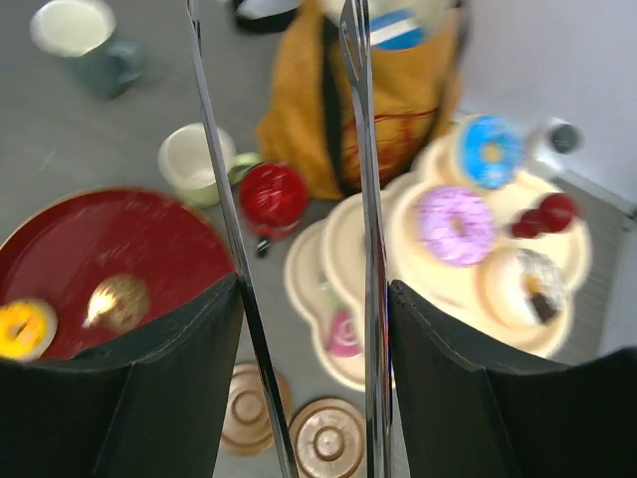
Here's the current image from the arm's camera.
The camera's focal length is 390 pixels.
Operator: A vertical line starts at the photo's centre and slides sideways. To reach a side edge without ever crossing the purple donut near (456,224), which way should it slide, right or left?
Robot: left
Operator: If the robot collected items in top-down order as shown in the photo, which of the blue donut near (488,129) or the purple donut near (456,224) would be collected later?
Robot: the purple donut
